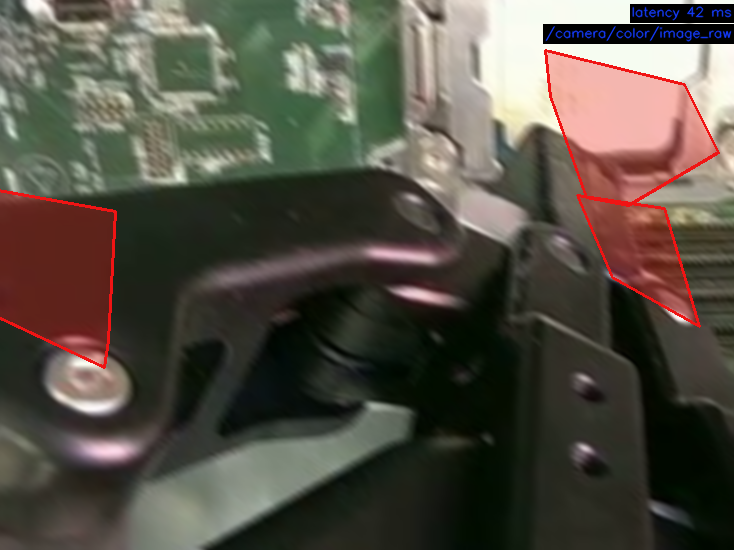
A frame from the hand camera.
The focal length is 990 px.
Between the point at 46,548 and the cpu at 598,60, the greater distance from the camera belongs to the cpu at 598,60.
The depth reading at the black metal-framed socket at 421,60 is 22 centimeters.
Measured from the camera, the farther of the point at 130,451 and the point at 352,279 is the point at 352,279.
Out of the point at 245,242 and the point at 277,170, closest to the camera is the point at 245,242.
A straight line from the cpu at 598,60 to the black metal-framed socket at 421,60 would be 4 centimeters long.
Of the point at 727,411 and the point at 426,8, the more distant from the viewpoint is the point at 426,8.
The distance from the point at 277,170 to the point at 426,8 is 6 centimeters.
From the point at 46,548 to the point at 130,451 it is 1 centimeter.
